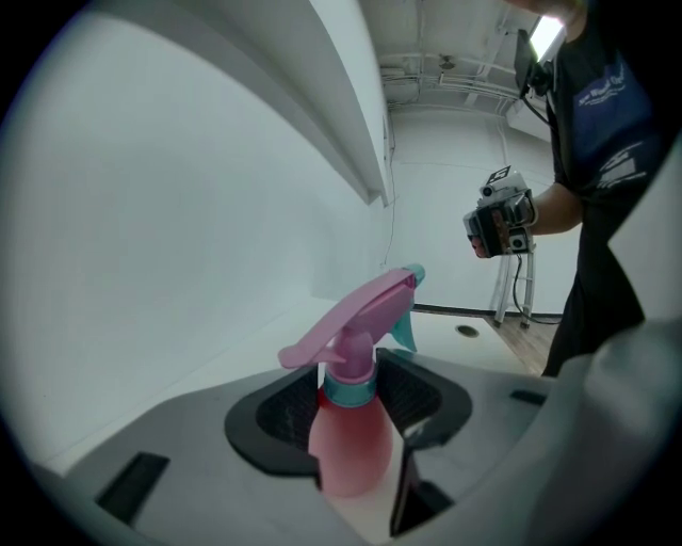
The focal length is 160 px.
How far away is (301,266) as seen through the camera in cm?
51.2

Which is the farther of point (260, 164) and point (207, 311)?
point (260, 164)

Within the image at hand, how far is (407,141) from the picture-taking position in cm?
184.9

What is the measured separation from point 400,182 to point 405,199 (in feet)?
0.842

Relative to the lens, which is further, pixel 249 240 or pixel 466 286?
pixel 466 286

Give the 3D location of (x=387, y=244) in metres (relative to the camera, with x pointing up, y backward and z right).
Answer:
(0.370, -2.158, 0.597)

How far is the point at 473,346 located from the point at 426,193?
7.191 feet

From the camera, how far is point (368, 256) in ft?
5.350

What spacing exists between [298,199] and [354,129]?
0.460 m

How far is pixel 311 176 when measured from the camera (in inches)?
20.12

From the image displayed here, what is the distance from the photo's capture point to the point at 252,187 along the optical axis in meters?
0.292

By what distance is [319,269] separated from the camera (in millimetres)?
636

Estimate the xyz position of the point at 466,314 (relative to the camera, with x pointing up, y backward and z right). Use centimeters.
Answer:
(-63.6, -202.8, 182.4)

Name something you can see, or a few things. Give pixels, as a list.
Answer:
- pink spray bottle [350,453]

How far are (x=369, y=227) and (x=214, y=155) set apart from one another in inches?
59.42

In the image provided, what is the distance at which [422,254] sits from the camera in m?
2.059

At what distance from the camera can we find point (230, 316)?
27.4 cm

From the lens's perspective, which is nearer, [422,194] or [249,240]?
[249,240]
